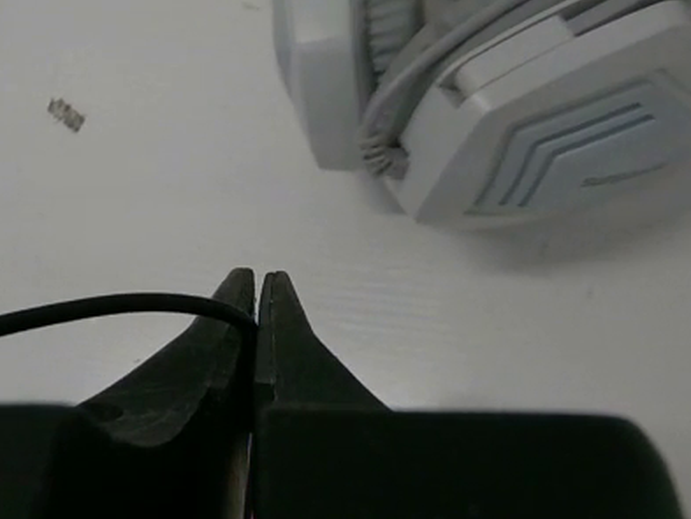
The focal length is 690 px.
what is distance of the point at (x=574, y=180) to the camera
I need it in inches. Answer: 8.1
what is distance of the point at (x=443, y=312) to the camera
I need it in inches. Answer: 10.4
what is distance of the point at (x=254, y=208) to the camera
I need it in inches. Answer: 11.9
what is distance of the point at (x=264, y=109) to the camera
I need it in inches. Answer: 12.5
what is distance of the point at (x=653, y=407) to the camera
I need it in inches. Answer: 9.3
what is distance of the point at (x=6, y=132) to the camera
I need it in inches. Answer: 14.2
